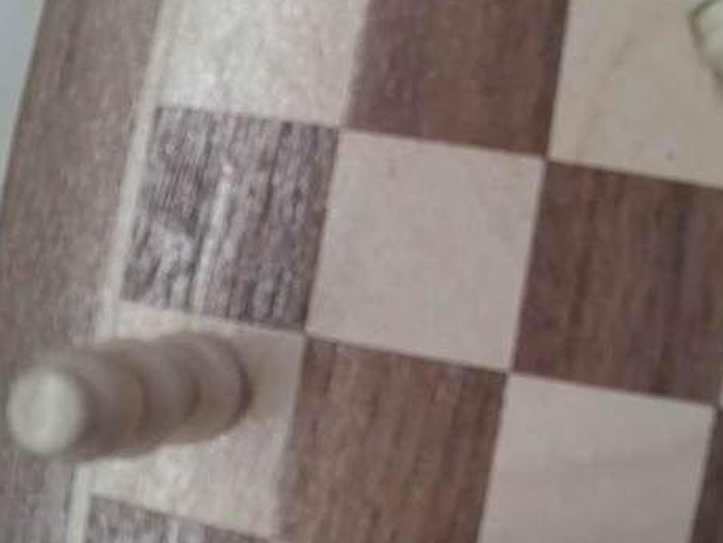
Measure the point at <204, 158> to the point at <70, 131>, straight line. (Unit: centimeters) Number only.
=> 2.4
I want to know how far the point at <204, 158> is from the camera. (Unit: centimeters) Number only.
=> 12.1
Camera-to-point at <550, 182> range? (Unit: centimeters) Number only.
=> 11.2
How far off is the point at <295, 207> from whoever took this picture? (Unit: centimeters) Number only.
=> 11.8
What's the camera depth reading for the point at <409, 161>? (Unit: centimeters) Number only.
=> 11.5
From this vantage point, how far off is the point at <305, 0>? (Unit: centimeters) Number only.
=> 12.0
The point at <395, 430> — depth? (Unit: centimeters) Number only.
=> 11.3
